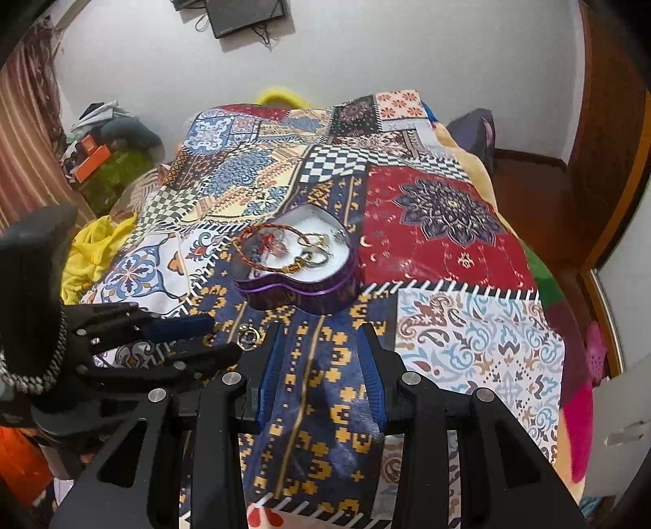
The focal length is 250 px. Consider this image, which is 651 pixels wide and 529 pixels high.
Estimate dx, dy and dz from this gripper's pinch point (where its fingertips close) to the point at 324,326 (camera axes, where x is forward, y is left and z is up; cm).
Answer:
(4.1, -0.3, -0.3)

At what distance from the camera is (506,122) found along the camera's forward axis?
105.4cm

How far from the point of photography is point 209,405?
0.214 feet

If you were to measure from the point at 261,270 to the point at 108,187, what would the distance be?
167.9 centimetres

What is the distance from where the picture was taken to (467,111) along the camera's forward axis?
3.541ft

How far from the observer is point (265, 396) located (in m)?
0.07

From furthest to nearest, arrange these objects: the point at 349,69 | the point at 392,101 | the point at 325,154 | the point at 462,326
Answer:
the point at 349,69, the point at 392,101, the point at 325,154, the point at 462,326

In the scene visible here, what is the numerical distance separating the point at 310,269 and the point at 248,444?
0.13 metres

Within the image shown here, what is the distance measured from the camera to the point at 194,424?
0.06 meters

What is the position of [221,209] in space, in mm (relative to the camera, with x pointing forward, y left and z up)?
(315, 129, 80)

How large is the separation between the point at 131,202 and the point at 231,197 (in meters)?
0.98

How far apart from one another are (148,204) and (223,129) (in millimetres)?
333

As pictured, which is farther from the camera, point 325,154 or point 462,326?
point 325,154

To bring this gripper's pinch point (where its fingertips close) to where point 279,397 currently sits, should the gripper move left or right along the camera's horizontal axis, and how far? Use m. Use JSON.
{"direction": "left", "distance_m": 0.025}

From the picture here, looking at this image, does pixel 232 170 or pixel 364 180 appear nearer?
pixel 364 180

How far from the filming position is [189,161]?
0.54m

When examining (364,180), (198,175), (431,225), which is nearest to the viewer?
(431,225)

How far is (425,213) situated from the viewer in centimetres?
21.8

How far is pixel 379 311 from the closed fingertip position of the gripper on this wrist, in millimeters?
54

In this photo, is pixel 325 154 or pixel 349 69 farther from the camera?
pixel 349 69

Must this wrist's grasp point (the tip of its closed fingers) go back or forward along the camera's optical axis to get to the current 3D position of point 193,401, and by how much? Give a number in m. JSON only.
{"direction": "back", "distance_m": 0.060}

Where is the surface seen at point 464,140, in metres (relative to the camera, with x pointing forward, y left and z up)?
(1.029, -0.772, 0.676)

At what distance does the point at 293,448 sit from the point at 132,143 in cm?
192.9

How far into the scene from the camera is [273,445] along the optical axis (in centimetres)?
11.9

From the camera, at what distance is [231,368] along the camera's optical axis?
0.16m

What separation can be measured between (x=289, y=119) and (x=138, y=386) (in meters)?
0.75

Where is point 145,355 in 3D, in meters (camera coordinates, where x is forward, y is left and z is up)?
(0.173, 0.150, -0.076)
